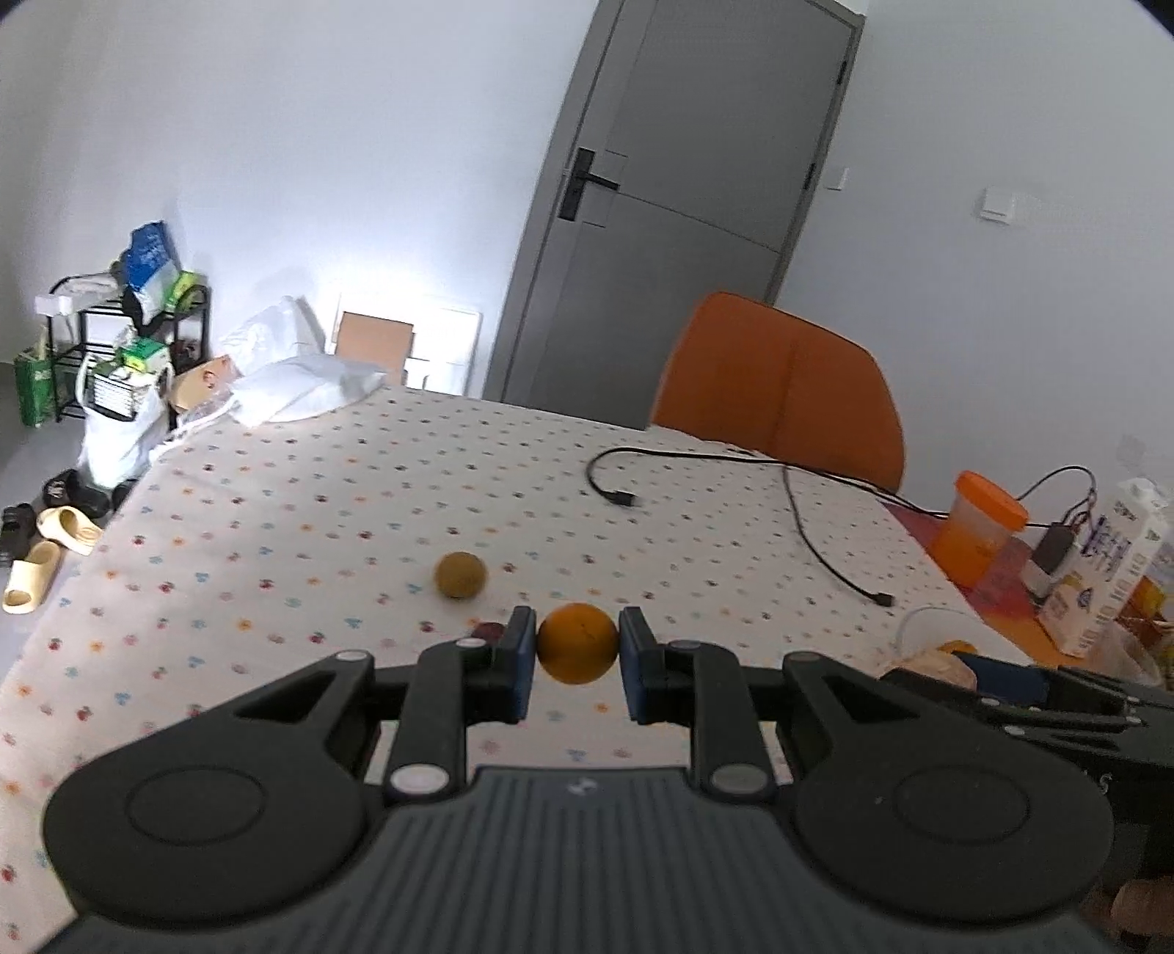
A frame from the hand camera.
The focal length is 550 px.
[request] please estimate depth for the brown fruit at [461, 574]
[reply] 29cm, roughly.
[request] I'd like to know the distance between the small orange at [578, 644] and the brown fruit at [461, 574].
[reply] The distance is about 17cm.
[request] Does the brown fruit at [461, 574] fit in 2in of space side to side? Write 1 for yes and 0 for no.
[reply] 1
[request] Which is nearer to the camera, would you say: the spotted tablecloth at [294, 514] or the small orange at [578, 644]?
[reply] The small orange is nearer the lens.
